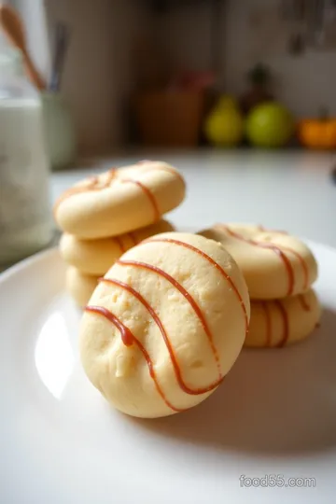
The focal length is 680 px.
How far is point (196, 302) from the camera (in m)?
0.350
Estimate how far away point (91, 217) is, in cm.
42.5
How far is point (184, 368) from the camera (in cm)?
34.0
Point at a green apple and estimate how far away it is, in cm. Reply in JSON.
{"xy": [269, 125], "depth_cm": 104.5}
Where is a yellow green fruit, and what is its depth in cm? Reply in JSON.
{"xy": [224, 123], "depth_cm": 108.1}
